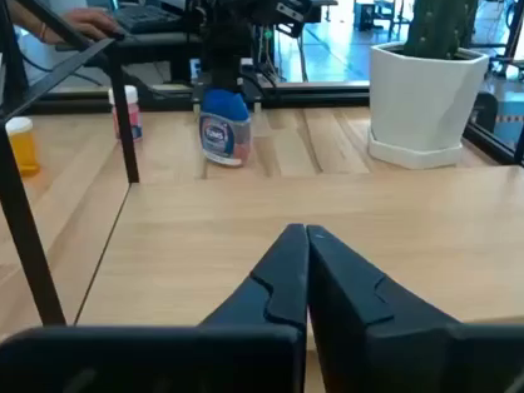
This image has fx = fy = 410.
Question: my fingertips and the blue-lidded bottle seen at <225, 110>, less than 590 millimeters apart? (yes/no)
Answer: Yes

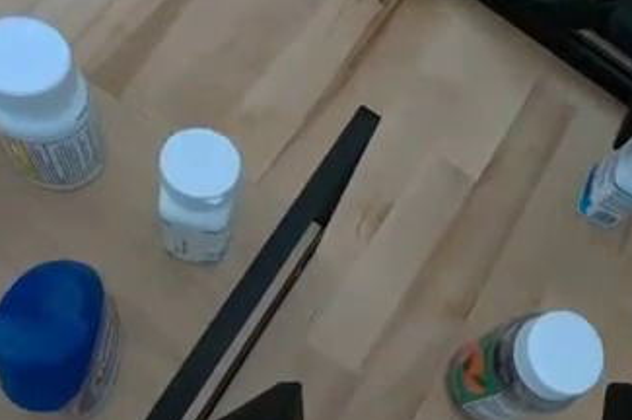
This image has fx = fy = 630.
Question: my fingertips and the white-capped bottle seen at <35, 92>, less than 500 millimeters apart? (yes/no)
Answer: Yes

